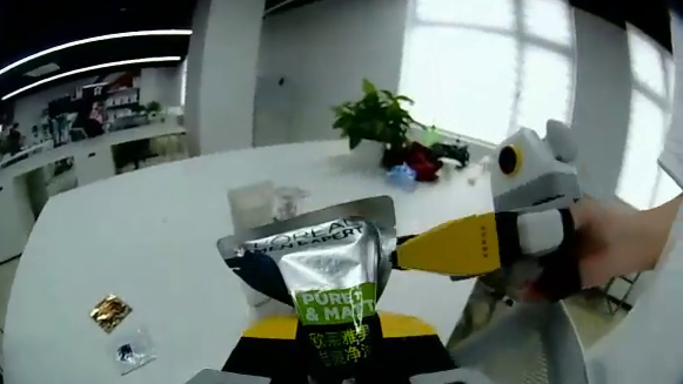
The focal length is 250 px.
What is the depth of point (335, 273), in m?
0.11
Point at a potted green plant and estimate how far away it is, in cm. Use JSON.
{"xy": [375, 119], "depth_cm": 94.1}
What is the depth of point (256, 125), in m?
3.39
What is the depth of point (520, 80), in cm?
143.0
